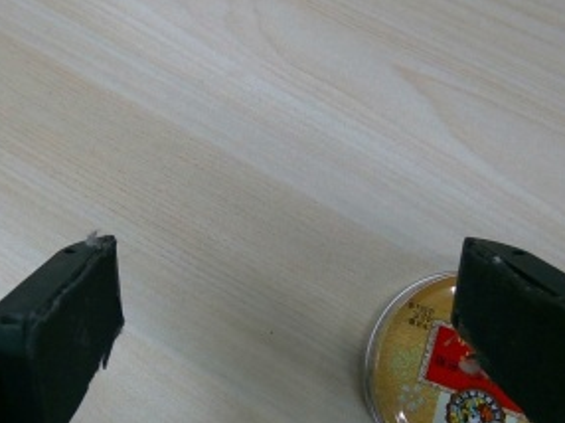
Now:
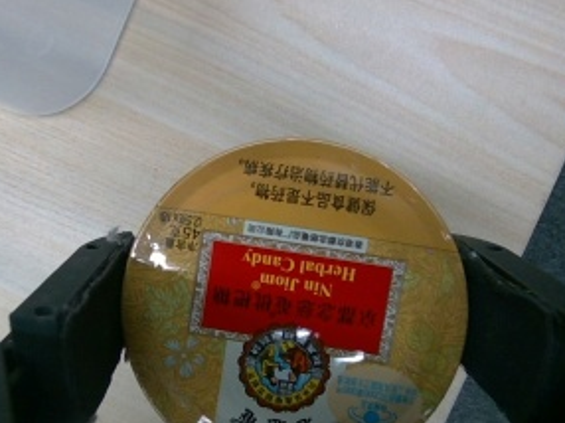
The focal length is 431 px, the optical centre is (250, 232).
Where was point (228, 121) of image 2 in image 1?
[399, 219]
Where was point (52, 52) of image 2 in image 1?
[242, 140]
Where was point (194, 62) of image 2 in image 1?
[371, 164]
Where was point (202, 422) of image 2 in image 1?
moved
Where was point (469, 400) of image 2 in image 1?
out of view
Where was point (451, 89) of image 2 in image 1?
out of view
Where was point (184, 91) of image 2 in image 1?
[360, 188]
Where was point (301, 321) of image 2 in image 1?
moved
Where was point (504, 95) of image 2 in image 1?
out of view
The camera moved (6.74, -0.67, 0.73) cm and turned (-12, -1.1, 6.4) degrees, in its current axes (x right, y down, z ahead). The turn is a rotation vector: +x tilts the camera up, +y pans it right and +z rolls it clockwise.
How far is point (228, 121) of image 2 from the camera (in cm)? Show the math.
Match in image 1: (399, 219)
Lens distortion: small
Corrected for the turn = (399, 219) rotated by (12, 1.1, -6.4) degrees = (406, 109)
Shift in x = 406 - 228 = 178 px
Pixels from centre = 406 - 250 = 156 px
Depth = (focal length * move right - pixels from centre * move ahead) / shift = (431 * 6.74 - 156 * 0.73) / 178 = (2904.94 - 113.88) / 178 = 2791.06 / 178 = 15.7 cm
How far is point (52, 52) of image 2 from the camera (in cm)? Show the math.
Match in image 1: (242, 140)
Lens distortion: small
Corrected for the turn = (242, 140) rotated by (12, 1.1, -6.4) degrees = (234, 41)
Shift in x = 234 - 52 = 182 px
Pixels from centre = 234 - 250 = -16 px
Depth = (focal length * move right - pixels from centre * move ahead) / shift = (431 * 6.74 - (-16) * 0.73) / 182 = (2904.94 - (-11.68)) / 182 = 2916.62 / 182 = 16.0 cm
